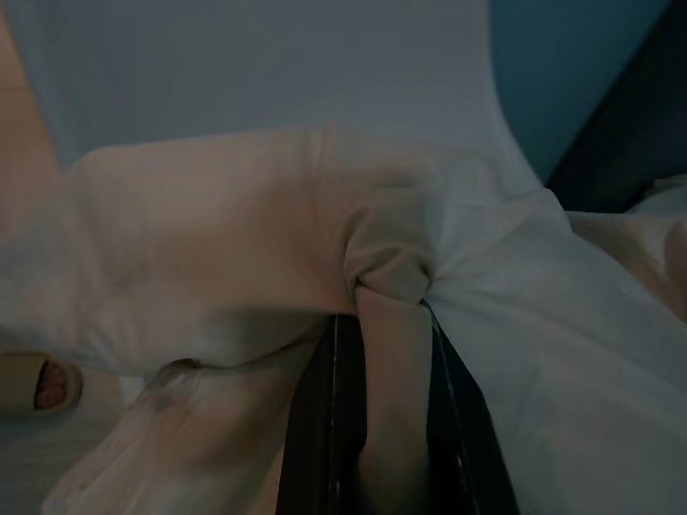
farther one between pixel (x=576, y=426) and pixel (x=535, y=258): pixel (x=535, y=258)
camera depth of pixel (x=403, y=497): 6.2 centimetres
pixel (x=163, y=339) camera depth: 10.7 centimetres
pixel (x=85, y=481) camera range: 10.0 centimetres
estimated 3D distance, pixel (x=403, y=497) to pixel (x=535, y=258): 9.3 centimetres
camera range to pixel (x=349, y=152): 12.2 centimetres
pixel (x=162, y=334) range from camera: 10.7 centimetres
